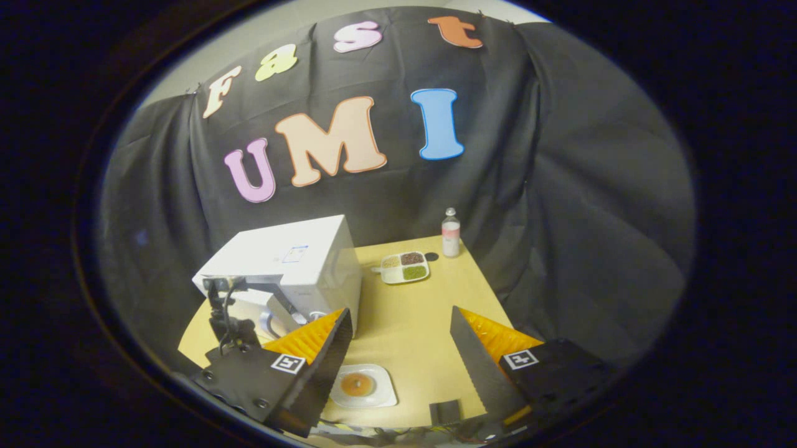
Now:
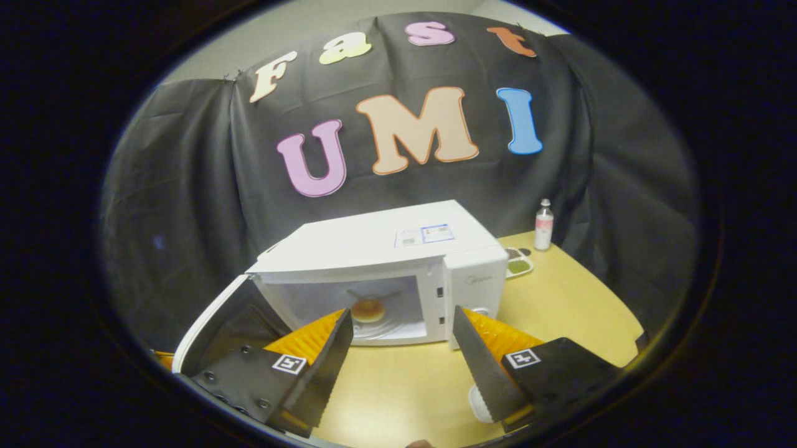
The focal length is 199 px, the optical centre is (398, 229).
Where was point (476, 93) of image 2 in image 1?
[389, 99]
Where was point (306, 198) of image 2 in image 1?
[250, 203]
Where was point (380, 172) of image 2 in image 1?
[297, 184]
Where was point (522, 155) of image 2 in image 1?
[436, 160]
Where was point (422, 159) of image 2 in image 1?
[332, 171]
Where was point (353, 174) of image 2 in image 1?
[280, 184]
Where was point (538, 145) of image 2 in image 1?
[457, 149]
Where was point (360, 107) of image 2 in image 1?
[278, 127]
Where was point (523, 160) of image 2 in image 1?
[440, 165]
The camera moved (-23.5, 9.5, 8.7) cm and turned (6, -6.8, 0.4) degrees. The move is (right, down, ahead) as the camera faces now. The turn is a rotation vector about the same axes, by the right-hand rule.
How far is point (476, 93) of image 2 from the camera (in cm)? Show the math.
Match in image 1: (389, 99)
Lens distortion: too large to triangulate
Depth ≈ 48.8 cm
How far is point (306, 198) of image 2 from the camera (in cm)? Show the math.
Match in image 1: (250, 203)
Lens distortion: too large to triangulate
Depth ≈ 72.0 cm
